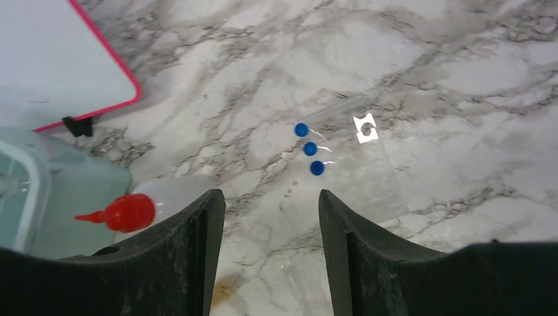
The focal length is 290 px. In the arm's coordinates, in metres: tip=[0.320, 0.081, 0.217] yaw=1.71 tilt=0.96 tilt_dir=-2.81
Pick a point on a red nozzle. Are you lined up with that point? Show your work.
Red nozzle: pixel (128, 215)
Where the gripper would land if lowered straight down: (323, 185)
Error right in the image ≈ -0.146 m
Error up in the image ≈ -0.021 m
Image right, in the arm's axes = (cos(yaw), sin(yaw)) = (cos(1.71), sin(1.71)) = (-0.139, 0.990)
Image up, in the arm's axes = (-sin(yaw), cos(yaw)) = (-0.990, -0.139)
Move = error right × image right + error up × image up = -0.146 × (-0.139, 0.990) + (-0.021) × (-0.990, -0.139) = (0.041, -0.142) m
Goal = tip + move = (0.320, 0.081) + (0.041, -0.142) = (0.361, -0.061) m
Length of the move = √(0.041² + (-0.142)²) = 0.148 m
Lined up (within 0.02 m)? 0.148 ≥ 0.02, so no
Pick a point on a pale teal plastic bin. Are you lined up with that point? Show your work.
Pale teal plastic bin: pixel (60, 184)
Where the gripper would land if lowered straight down: (323, 185)
Error right in the image ≈ -0.253 m
Error up in the image ≈ 0.006 m
Image right, in the arm's axes = (cos(yaw), sin(yaw)) = (cos(1.71), sin(1.71)) = (-0.139, 0.990)
Image up, in the arm's axes = (-sin(yaw), cos(yaw)) = (-0.990, -0.139)
Move = error right × image right + error up × image up = -0.253 × (-0.139, 0.990) + 0.006 × (-0.990, -0.139) = (0.029, -0.251) m
Goal = tip + move = (0.320, 0.081) + (0.029, -0.251) = (0.349, -0.170) m
Length of the move = √(0.029² + (-0.251)²) = 0.253 m
Lined up (within 0.02 m)? 0.253 ≥ 0.02, so no
